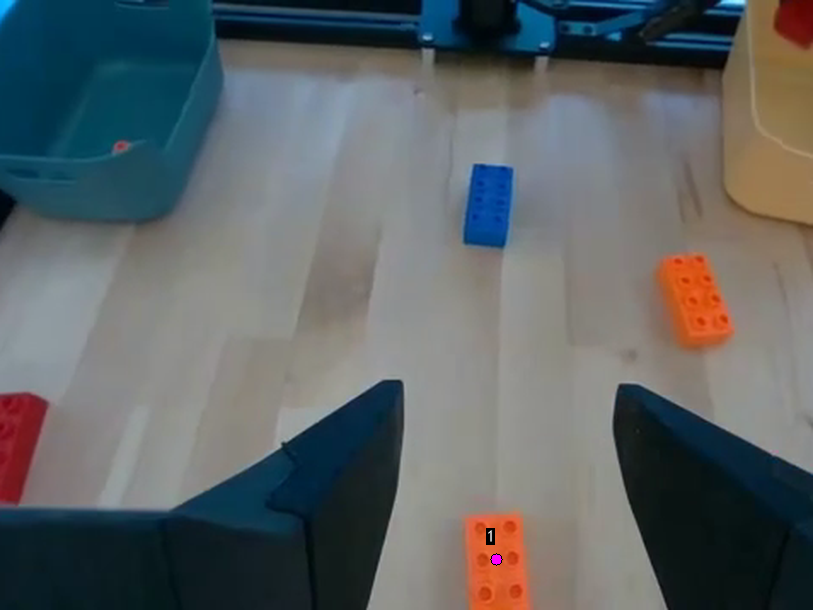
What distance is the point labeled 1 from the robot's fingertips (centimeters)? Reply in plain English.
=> Distance is 22 cm.
